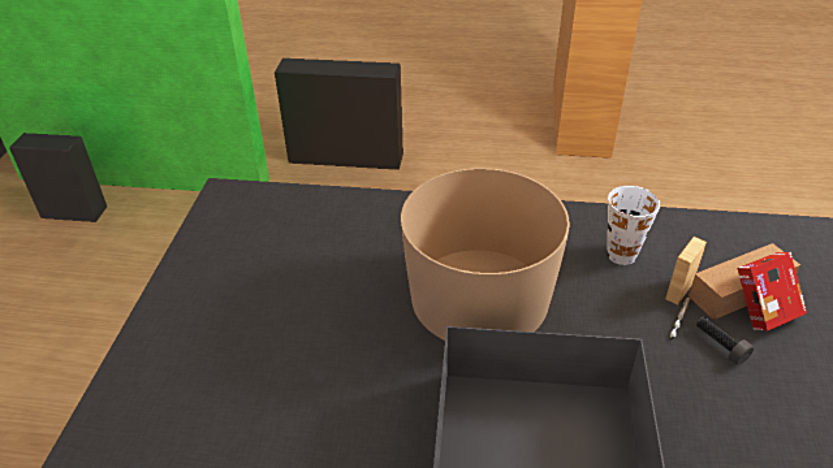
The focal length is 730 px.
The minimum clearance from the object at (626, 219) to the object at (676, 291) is 56 millimeters.
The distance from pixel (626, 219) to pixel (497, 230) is 180 millimeters.
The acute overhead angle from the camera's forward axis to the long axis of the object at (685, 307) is 31 deg.
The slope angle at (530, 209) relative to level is 86 deg.
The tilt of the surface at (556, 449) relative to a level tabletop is 0 deg.
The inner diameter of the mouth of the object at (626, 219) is 67 millimeters.
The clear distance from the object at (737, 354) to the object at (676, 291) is 45 millimeters.
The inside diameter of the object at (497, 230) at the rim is 206 millimeters.
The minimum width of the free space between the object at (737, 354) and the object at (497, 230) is 188 millimeters.
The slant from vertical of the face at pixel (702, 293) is 0 deg.
